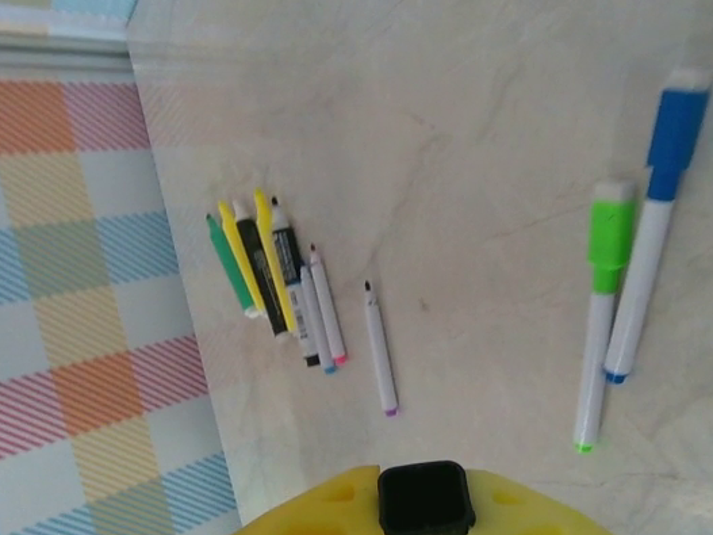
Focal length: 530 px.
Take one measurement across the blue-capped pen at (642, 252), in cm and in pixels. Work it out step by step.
Physical span ≈ 11.3 cm
Edges: (607, 381), (692, 68)
Span in the image = √((692 − 607)² + (381 − 68)²) = 324 px
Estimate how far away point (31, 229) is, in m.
0.636
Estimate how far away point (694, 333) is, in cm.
18.6
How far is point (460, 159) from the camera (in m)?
0.256
